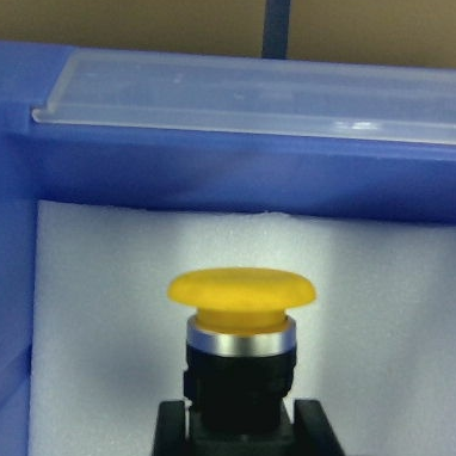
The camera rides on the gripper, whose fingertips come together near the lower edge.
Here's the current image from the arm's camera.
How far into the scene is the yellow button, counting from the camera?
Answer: about 14.4 cm
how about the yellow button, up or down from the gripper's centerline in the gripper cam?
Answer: up
